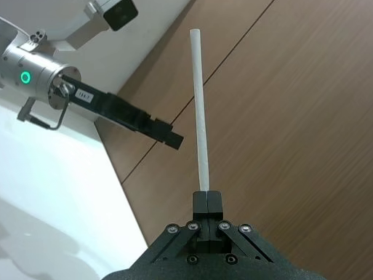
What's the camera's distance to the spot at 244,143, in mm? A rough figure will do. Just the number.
587
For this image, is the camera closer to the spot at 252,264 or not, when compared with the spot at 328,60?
yes
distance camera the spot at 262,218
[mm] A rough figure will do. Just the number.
499
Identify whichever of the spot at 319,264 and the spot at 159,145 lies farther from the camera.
spot at 159,145
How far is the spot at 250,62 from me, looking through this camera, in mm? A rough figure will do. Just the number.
663
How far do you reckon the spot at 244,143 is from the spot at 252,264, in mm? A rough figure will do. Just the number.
483
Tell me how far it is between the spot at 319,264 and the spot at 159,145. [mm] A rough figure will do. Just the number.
462
